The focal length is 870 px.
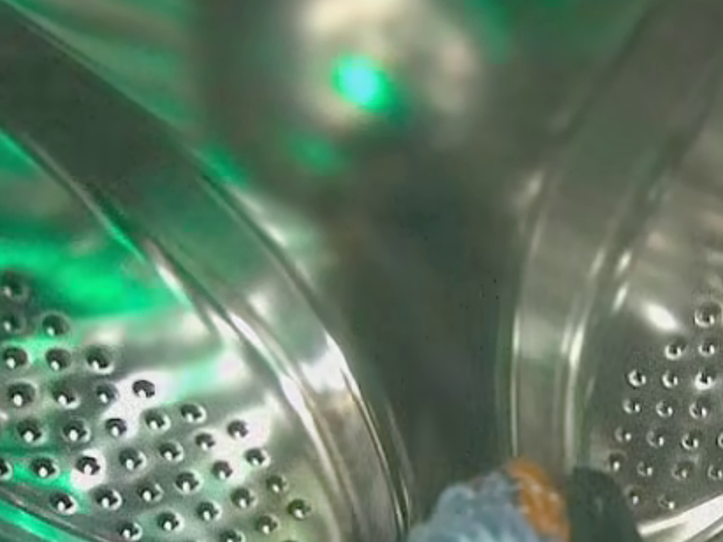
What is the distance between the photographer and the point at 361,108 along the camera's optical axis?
0.285m

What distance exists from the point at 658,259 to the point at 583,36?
87 millimetres

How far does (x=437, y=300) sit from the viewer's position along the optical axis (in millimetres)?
308

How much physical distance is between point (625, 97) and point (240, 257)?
0.142 metres

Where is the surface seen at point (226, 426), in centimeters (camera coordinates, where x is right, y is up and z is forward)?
(-5.0, -5.9, 34.6)

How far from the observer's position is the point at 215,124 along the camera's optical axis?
11.64 inches

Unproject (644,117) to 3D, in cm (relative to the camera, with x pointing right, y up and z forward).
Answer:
(9.3, 5.2, 28.1)

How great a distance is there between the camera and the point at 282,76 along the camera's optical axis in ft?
0.933

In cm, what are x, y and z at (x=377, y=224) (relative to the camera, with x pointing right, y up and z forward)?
(0.6, 1.6, 30.0)

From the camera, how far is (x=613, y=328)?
0.313 metres

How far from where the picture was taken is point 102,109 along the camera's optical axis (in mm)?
300

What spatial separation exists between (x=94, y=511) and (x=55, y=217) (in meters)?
0.120

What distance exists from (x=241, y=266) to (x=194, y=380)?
5.1 cm

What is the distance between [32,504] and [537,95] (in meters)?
0.248

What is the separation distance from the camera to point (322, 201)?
0.301 meters

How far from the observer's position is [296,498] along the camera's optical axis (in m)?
0.353

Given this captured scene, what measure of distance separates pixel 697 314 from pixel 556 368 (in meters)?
0.058

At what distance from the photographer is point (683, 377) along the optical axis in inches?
12.44
